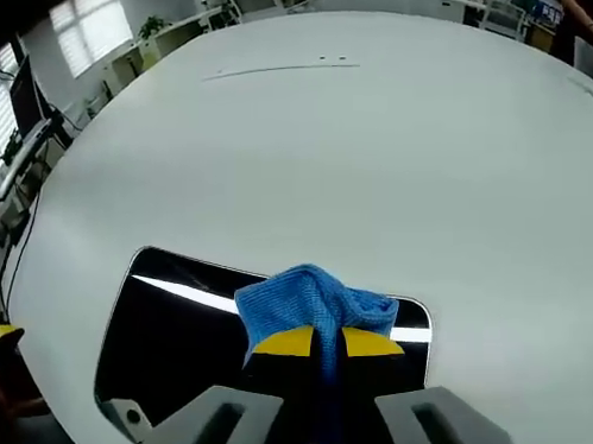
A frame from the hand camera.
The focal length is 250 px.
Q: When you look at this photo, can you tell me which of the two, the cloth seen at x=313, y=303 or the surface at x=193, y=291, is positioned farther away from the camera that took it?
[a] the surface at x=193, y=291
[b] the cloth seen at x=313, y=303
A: [a] the surface at x=193, y=291
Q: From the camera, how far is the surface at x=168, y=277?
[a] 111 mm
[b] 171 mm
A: [b] 171 mm
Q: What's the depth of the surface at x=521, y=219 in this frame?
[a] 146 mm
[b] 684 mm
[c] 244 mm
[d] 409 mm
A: [a] 146 mm
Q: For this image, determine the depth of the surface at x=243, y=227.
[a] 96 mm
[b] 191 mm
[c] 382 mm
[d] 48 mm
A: [b] 191 mm
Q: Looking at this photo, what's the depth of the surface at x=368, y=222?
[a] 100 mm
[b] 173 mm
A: [b] 173 mm
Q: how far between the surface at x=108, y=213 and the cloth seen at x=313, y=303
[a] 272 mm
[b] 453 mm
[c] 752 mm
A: [a] 272 mm
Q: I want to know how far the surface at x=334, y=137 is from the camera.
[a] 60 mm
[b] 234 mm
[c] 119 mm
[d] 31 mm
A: [b] 234 mm
